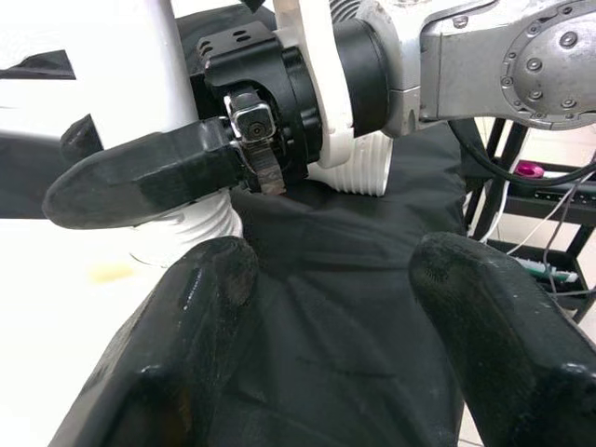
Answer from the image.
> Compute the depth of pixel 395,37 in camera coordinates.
5.4 in
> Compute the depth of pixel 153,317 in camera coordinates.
2.4 in
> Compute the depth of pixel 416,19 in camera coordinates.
5.4 in
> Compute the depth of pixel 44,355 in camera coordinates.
5.7 in
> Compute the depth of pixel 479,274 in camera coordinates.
2.8 in
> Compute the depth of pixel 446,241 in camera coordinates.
3.5 in
